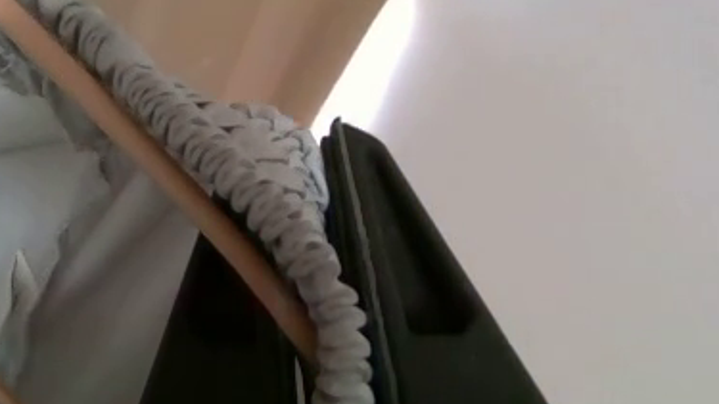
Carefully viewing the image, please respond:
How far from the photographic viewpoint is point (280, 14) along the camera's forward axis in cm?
98.0

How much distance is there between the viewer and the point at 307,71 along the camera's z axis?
111.1 centimetres

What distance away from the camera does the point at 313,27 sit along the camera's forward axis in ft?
3.386

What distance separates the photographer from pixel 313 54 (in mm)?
1082

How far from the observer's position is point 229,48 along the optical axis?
3.271 ft
